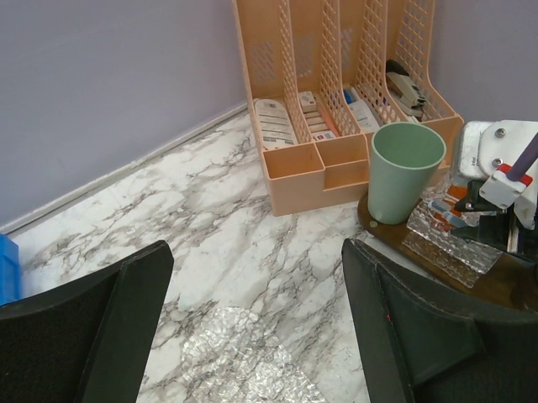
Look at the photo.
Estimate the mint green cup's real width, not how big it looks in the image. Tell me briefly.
I'd say 2.9 inches.

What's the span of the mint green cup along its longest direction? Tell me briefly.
About 5.4 inches.

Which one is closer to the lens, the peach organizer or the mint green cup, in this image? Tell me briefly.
The closer one is the mint green cup.

